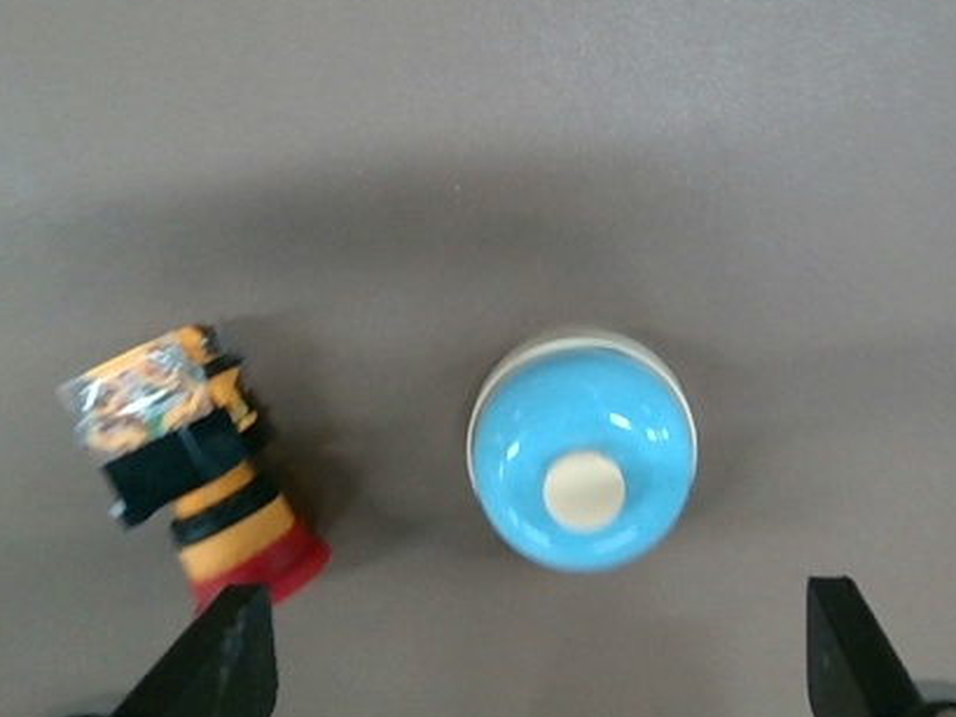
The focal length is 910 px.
Question: Judging by the image, how wide do you think the blue bell is (m)?
Answer: About 0.057 m

Question: Along the viewing direction, how far away is the blue bell (m)?
Answer: About 0.219 m

